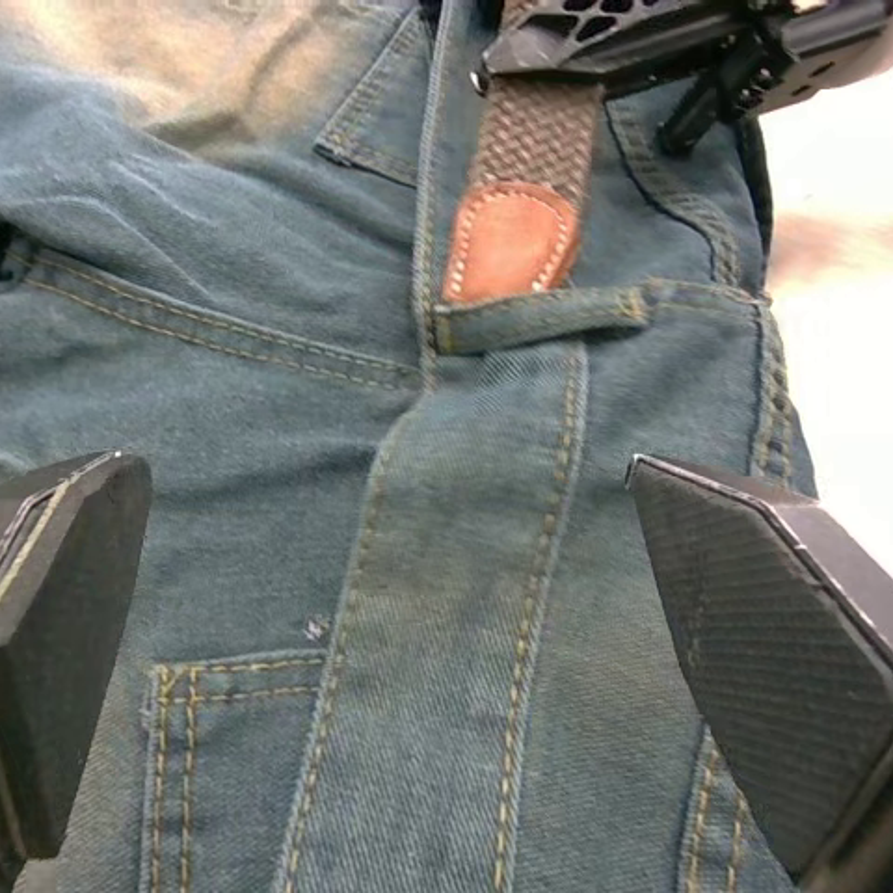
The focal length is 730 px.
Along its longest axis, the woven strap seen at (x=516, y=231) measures 6.3cm.
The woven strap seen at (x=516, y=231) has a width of 3.1cm.
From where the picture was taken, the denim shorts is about 20.7cm away.
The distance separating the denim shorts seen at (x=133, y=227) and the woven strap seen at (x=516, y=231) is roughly 10.8cm.
